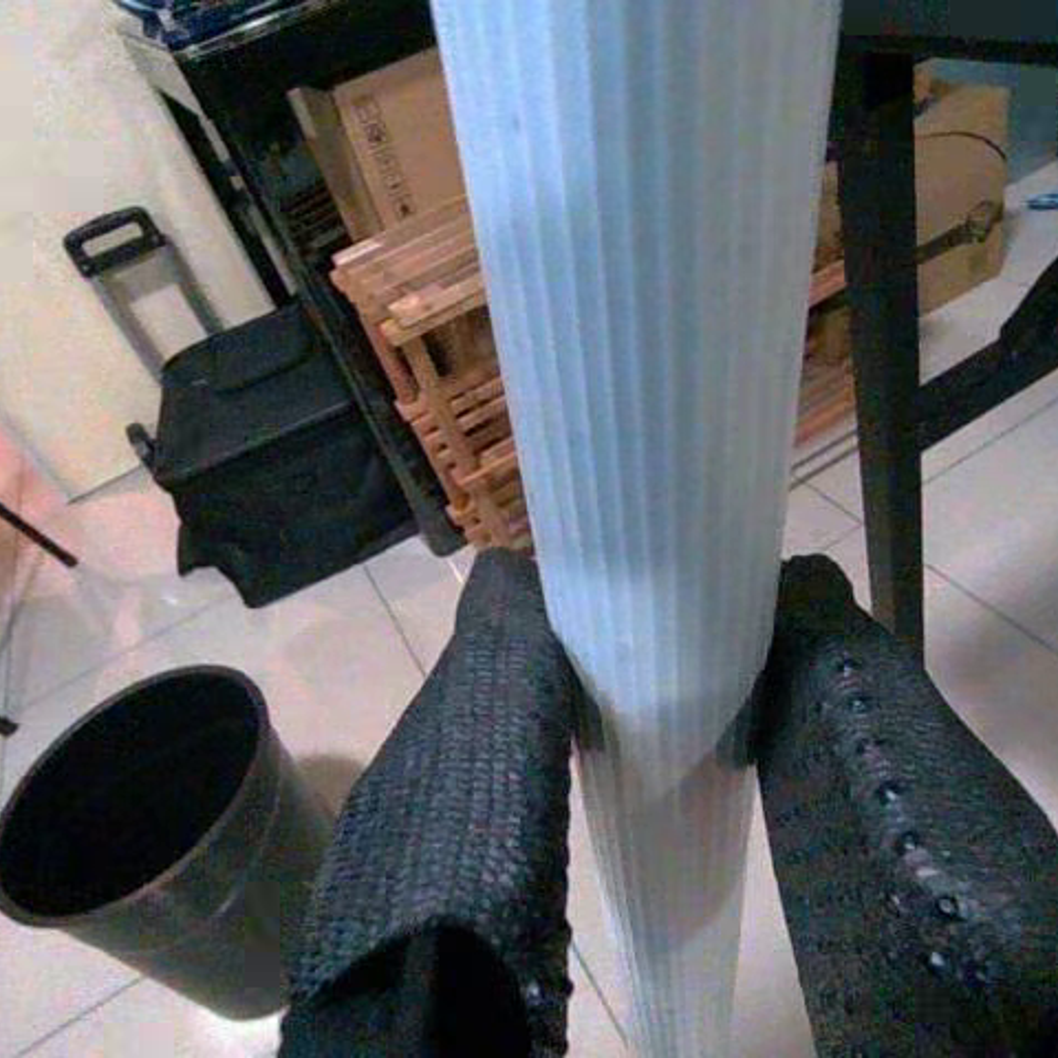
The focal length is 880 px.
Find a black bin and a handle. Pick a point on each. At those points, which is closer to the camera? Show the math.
Black bin: at (203, 882), depth ≈ 71.2 cm
Handle: at (148, 241), depth ≈ 149.3 cm
Comparison: 71.2 < 149.3
Closer to the camera: black bin
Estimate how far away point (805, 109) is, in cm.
6.7
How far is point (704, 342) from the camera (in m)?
0.062
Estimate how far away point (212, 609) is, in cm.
134.3
